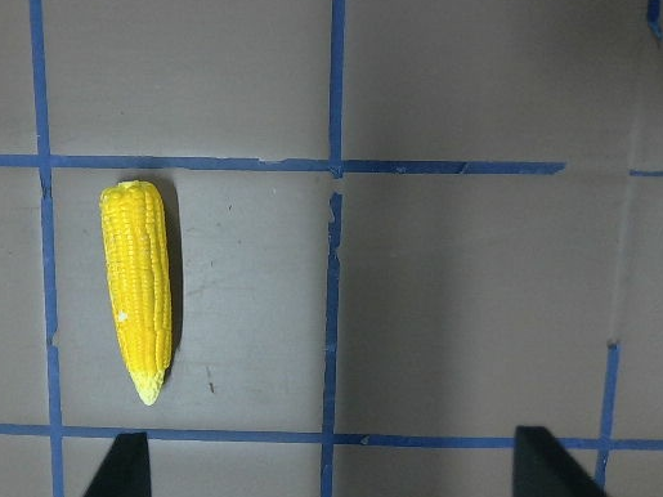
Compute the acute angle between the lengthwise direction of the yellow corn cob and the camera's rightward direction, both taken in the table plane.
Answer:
Around 87°
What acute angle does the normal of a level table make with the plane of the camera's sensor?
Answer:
Around 78°
